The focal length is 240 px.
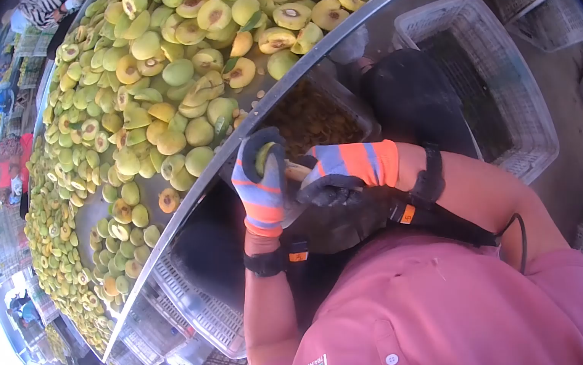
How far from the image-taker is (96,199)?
22.23 inches

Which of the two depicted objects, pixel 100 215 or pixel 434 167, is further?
pixel 100 215

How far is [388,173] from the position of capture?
27.3cm

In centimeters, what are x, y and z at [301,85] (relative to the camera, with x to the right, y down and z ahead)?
(3.2, -30.3, 69.1)

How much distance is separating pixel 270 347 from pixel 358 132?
0.638 metres

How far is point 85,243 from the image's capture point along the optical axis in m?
0.655

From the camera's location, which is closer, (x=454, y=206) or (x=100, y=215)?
(x=454, y=206)

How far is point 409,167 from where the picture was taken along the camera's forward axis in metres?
0.257

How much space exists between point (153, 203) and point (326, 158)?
0.465 m

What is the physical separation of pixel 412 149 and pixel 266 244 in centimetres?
23.6

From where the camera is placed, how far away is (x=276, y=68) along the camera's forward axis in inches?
13.97

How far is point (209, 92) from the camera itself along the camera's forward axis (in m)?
0.375

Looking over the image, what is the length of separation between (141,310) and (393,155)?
53.28 inches

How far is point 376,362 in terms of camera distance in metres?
0.154

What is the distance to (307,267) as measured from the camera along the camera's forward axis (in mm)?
353

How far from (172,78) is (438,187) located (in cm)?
45.2

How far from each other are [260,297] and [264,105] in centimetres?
29.4

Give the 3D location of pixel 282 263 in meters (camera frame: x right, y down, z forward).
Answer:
(-0.014, 0.120, 0.338)

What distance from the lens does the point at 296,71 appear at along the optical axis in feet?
1.072

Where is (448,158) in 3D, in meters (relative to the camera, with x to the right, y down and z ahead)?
(0.192, -0.035, 0.243)

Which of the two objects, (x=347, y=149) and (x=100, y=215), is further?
(x=100, y=215)
